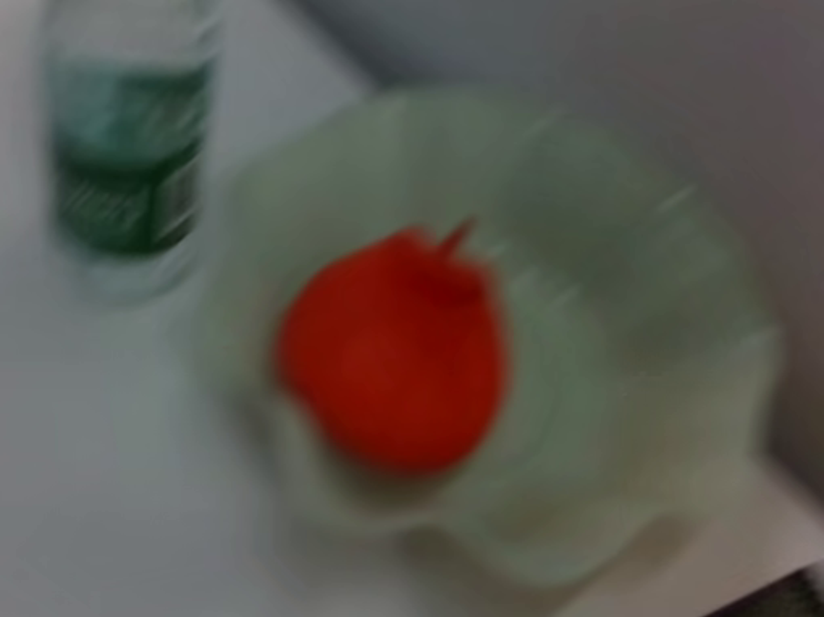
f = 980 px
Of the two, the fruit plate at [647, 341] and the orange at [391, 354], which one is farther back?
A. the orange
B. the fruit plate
B
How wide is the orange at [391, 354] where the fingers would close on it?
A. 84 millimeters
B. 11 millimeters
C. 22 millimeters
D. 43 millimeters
A
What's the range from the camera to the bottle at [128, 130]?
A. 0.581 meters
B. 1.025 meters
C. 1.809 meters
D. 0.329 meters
D
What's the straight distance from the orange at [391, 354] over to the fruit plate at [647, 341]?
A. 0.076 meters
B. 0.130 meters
B
